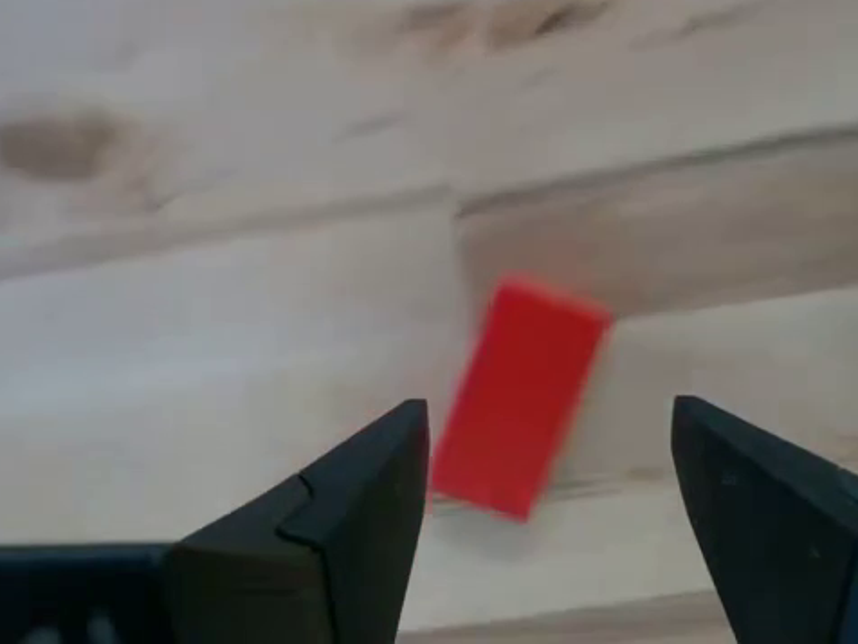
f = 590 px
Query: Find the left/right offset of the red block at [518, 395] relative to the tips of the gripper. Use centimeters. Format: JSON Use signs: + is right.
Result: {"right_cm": -0.6}
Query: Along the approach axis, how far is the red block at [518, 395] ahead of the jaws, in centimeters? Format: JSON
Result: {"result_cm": 3.8}
